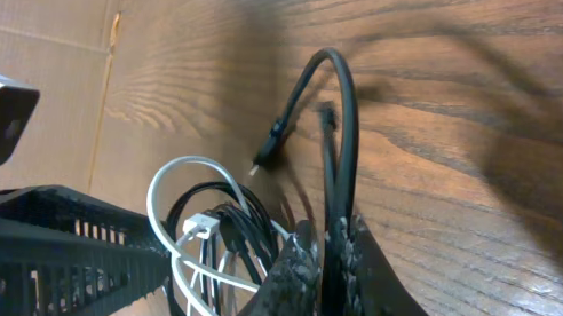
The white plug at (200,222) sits 19.6 centimeters from the camera.
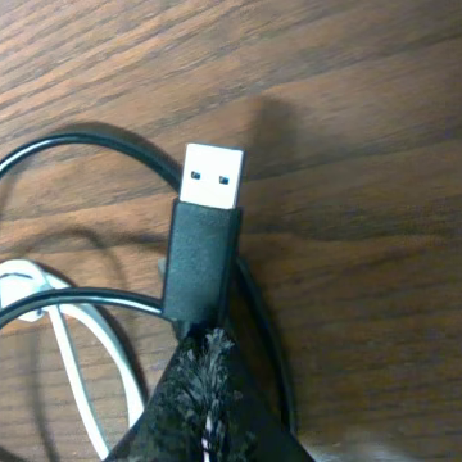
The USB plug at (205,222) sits 8.8 centimeters from the camera.
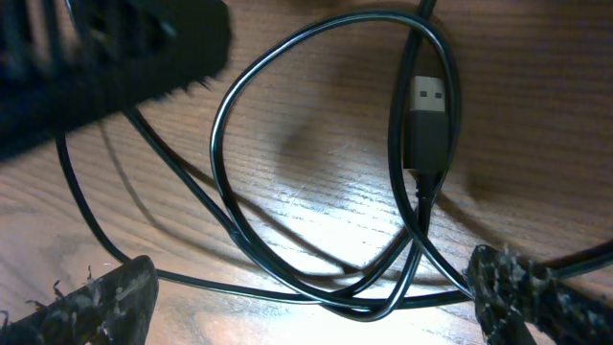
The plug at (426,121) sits 11.0 centimeters from the camera.
